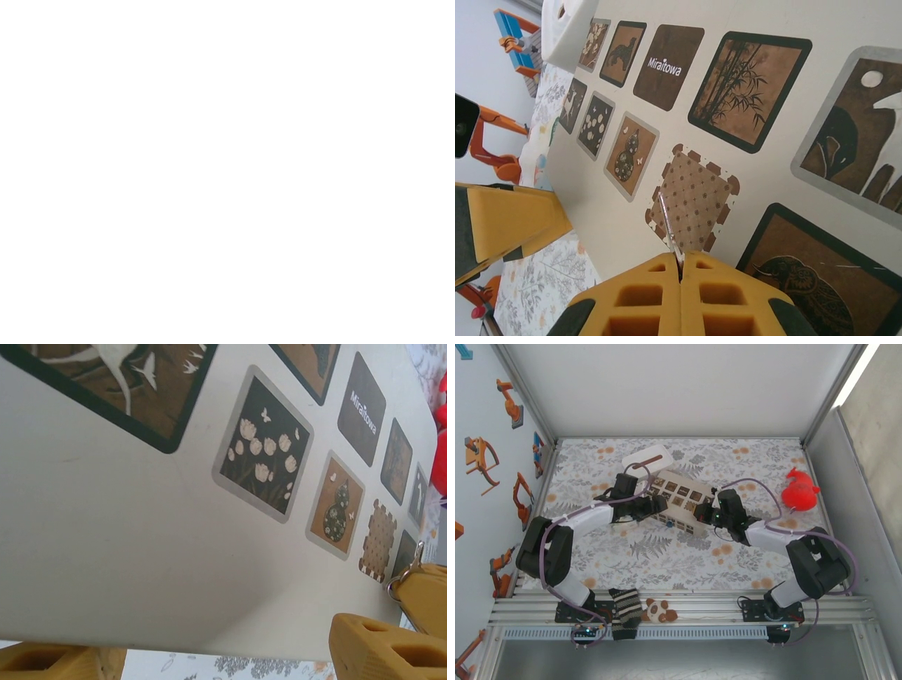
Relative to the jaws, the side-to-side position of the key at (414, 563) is 0.112 m to the right.
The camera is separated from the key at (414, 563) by 0.170 m.
